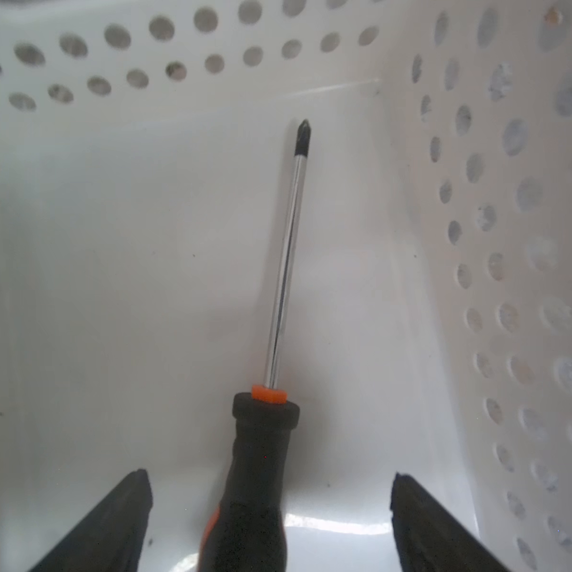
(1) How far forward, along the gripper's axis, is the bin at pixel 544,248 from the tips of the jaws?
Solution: 0.017 m
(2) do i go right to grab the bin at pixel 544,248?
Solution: Yes
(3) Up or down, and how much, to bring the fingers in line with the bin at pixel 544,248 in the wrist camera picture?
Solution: Up: 0.060 m
